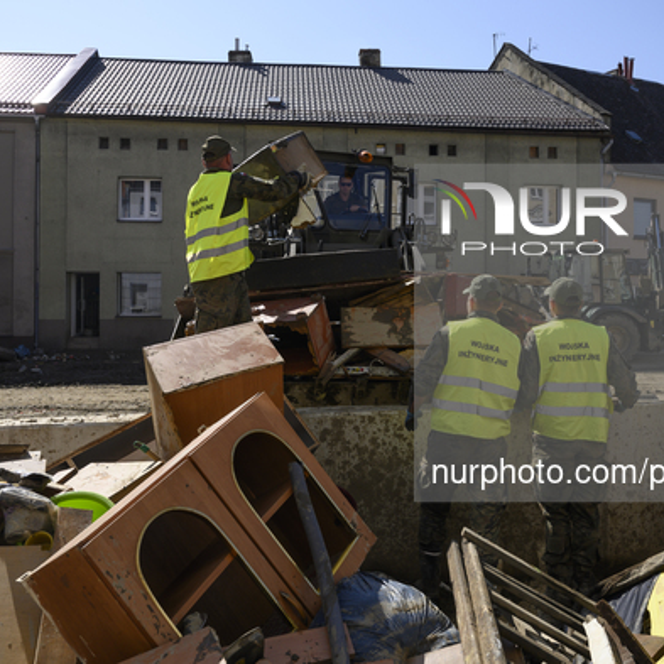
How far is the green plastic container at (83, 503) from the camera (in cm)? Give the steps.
Edge pixels: (50, 499), (113, 504)
Real size: about 27.6 cm
Size in the image = sqrt((113 - 50)^2 + (504 - 499)^2) = 63 px
Focal length: about 700 px
Distance = focal length * real size / size in the image = 700 * 27.6 / 63 = 306.7 cm
